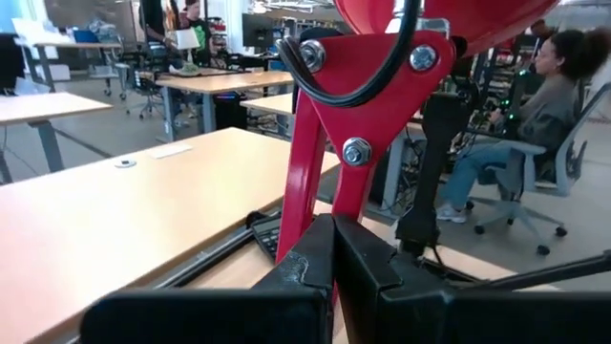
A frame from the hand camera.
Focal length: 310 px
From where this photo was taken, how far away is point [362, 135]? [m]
0.1 metres.
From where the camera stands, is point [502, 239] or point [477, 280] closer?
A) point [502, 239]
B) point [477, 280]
B)
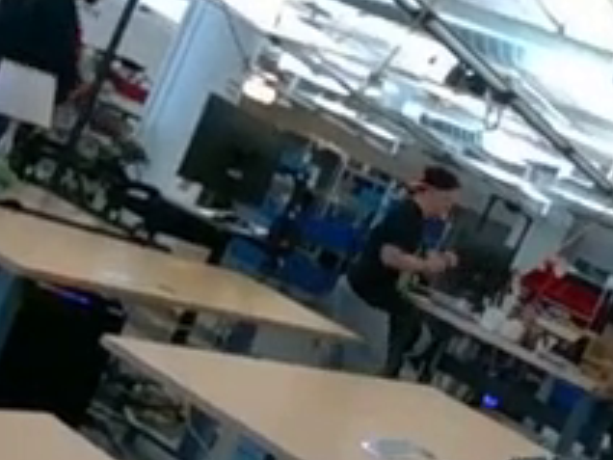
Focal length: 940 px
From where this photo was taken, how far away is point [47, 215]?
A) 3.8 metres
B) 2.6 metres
A)
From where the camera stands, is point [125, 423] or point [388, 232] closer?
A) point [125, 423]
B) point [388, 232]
A)
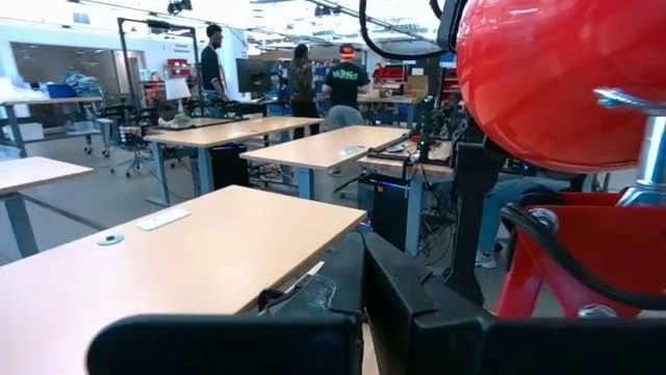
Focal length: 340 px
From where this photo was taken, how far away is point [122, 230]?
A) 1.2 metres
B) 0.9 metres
A)
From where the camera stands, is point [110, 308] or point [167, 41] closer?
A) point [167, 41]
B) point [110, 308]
B)
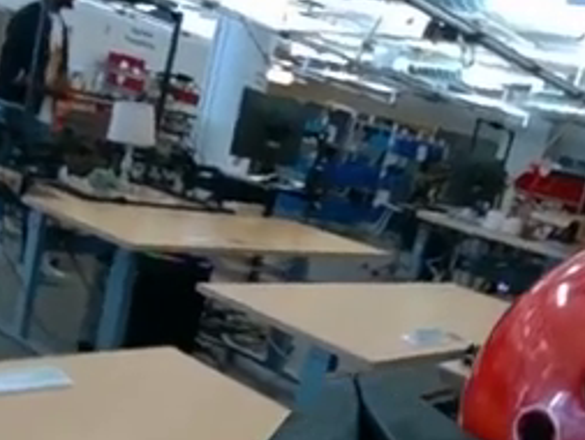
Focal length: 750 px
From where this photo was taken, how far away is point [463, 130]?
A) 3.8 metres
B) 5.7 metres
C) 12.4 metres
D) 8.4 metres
B)
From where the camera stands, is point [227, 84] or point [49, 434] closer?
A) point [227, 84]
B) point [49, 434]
B)
